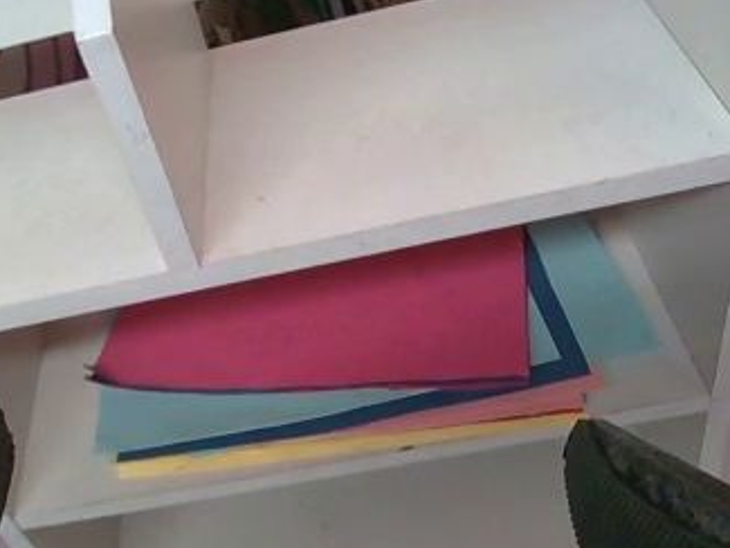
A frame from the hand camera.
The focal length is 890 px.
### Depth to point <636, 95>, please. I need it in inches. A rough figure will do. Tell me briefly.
Approximately 13 in.

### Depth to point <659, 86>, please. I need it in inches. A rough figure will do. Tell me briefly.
Approximately 13 in.

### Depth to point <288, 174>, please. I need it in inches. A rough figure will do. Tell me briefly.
Approximately 13 in.

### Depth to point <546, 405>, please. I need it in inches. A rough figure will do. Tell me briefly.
Approximately 15 in.

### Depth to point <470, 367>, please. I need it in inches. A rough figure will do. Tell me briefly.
Approximately 16 in.

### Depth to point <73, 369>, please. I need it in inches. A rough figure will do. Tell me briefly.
Approximately 18 in.

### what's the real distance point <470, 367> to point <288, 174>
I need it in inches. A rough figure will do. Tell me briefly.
About 5 in, straight-line.

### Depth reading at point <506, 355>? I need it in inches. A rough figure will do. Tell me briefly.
Looks like 16 in.

